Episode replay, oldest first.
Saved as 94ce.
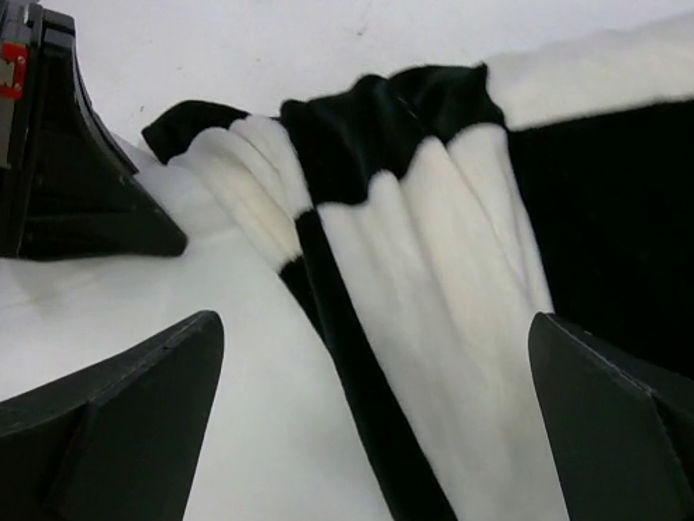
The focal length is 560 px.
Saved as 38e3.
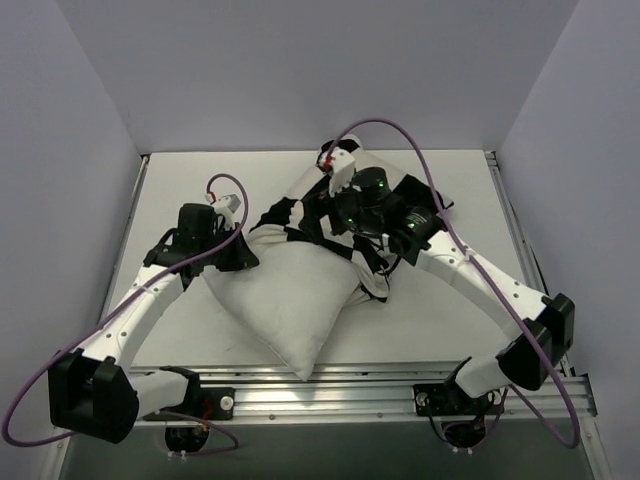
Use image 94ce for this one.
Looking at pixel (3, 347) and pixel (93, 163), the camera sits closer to pixel (93, 163).
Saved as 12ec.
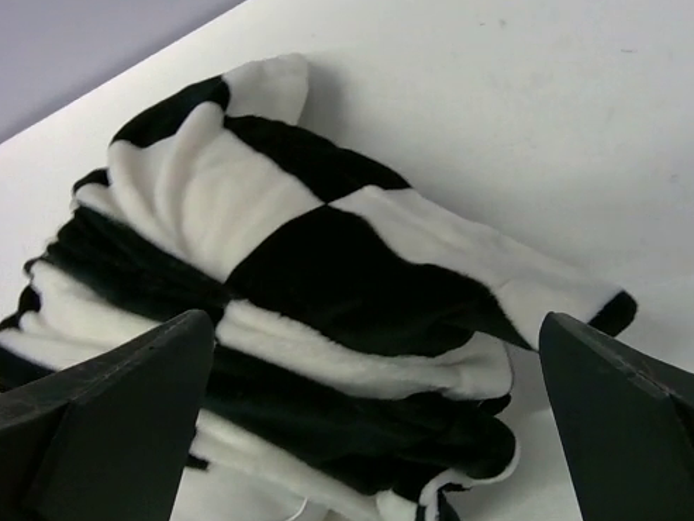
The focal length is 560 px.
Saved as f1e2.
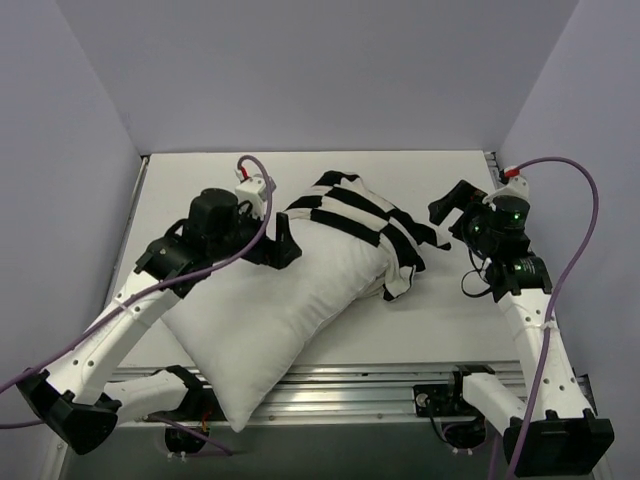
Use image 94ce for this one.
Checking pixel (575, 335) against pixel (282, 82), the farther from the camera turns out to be pixel (282, 82).
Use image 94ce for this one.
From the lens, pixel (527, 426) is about 20.0 centimeters away.
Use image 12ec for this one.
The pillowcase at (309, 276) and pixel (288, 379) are 5.0 centimeters apart.
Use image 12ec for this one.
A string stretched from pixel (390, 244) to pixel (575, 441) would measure 16.8 centimeters.
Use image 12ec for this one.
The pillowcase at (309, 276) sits 27.1 centimeters from the camera.
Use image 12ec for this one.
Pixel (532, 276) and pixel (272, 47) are 38.0 centimeters apart.
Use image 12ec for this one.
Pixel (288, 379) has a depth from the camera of 26.4 centimeters.
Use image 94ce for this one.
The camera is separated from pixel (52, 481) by 7.7 centimeters.
